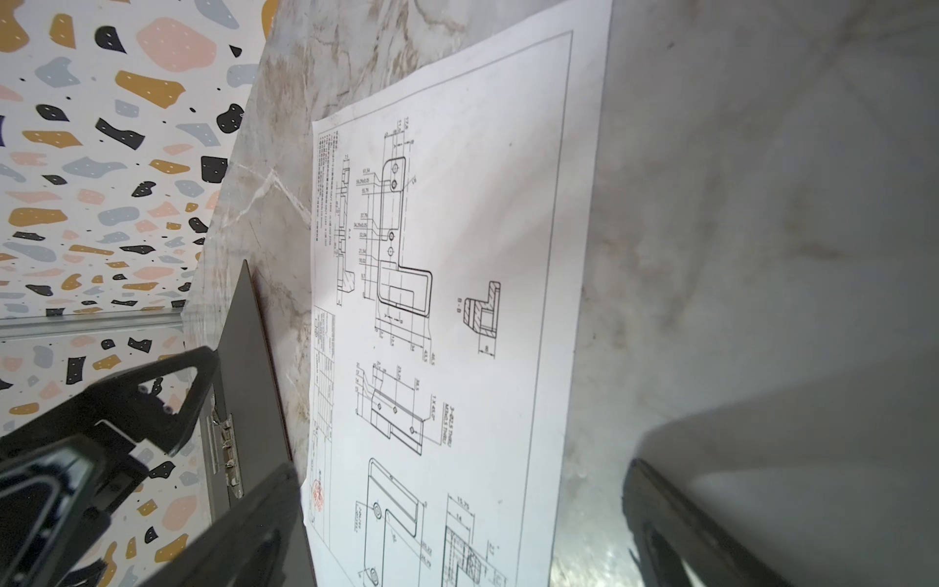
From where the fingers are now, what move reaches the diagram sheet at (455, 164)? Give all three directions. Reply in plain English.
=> 2 millimetres left, 69 millimetres up and 86 millimetres forward to reach the diagram sheet at (455, 164).
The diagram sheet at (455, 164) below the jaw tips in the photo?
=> No.
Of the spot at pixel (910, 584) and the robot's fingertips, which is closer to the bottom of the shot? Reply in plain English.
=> The spot at pixel (910, 584) is closer to the bottom edge than the robot's fingertips.
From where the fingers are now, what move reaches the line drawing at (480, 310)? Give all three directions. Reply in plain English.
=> 9 millimetres right, 21 millimetres up and 54 millimetres forward to reach the line drawing at (480, 310).
